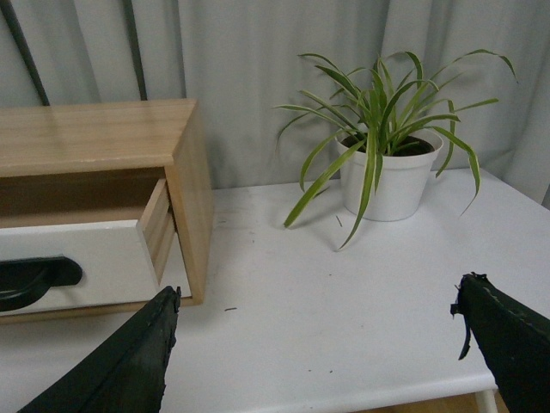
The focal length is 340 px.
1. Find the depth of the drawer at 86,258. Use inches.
10.5 inches from the camera.
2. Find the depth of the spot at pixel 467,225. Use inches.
23.4 inches from the camera.
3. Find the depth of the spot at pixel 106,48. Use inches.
21.5 inches from the camera.
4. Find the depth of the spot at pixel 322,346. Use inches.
15.5 inches from the camera.
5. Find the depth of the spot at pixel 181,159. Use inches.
15.2 inches from the camera.
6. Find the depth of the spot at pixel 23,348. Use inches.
15.8 inches from the camera.
